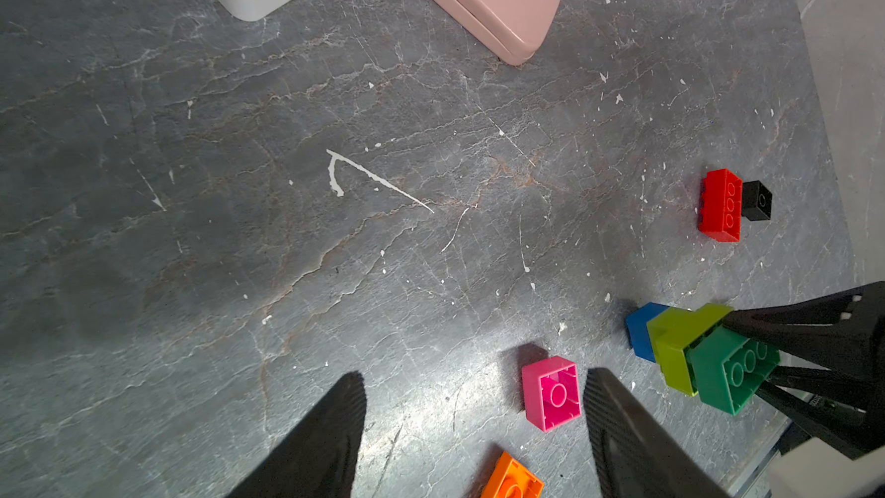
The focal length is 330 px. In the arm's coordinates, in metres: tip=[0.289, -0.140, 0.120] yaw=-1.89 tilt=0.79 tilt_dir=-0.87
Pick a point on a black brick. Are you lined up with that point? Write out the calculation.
Black brick: pixel (757, 200)
Where the gripper would land if it went straight down: (388, 334)
Error right in the picture ≈ 0.386 m
Error up in the picture ≈ 0.099 m
Picture right, in the arm's axes = (cos(yaw), sin(yaw)) = (cos(-1.89), sin(-1.89)) = (-0.314, -0.949)
Picture up, in the arm's axes = (-sin(yaw), cos(yaw)) = (0.949, -0.314)
Move = error right × picture right + error up × picture up = 0.386 × (-0.314, -0.949) + 0.099 × (0.949, -0.314) = (-0.027, -0.397) m
Goal = tip + move = (0.289, -0.140) + (-0.027, -0.397) = (0.262, -0.537) m
Length of the move = √((-0.027)² + (-0.397)²) = 0.398 m
Lined up (within 0.02 m)? 0.398 ≥ 0.02, so no
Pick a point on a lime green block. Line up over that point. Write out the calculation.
Lime green block: pixel (676, 350)
Where the gripper would land if it went straight down: (388, 334)
Error right in the picture ≈ 0.173 m
Error up in the picture ≈ -0.017 m
Picture right, in the arm's axes = (cos(yaw), sin(yaw)) = (cos(-1.89), sin(-1.89)) = (-0.314, -0.949)
Picture up, in the arm's axes = (-sin(yaw), cos(yaw)) = (0.949, -0.314)
Move = error right × picture right + error up × picture up = 0.173 × (-0.314, -0.949) + (-0.017) × (0.949, -0.314) = (-0.070, -0.159) m
Goal = tip + move = (0.289, -0.140) + (-0.070, -0.159) = (0.219, -0.299) m
Length of the move = √((-0.070)² + (-0.159)²) = 0.174 m
Lined up before moving (within 0.02 m)? 0.174 ≥ 0.02, so no
